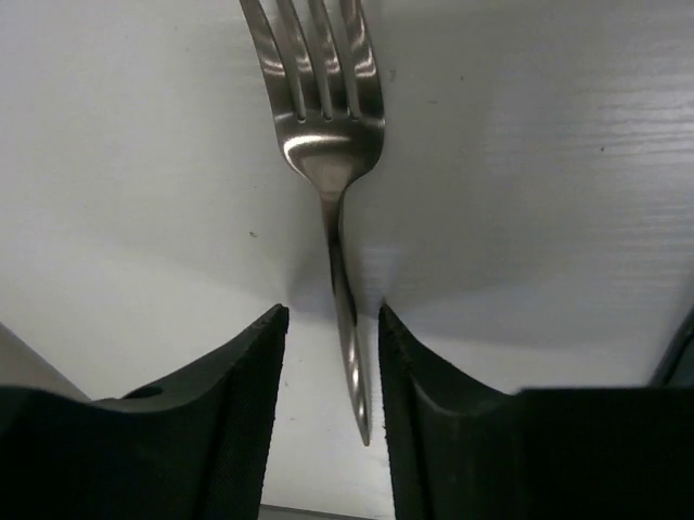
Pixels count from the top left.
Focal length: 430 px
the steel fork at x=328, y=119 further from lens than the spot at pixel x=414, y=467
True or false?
true

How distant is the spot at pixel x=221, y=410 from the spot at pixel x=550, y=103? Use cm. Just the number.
9.1

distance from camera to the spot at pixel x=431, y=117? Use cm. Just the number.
9.8

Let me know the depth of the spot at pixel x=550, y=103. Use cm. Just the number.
9.1

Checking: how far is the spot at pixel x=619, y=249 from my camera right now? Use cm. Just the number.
11.4

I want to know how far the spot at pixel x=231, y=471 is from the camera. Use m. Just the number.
0.082

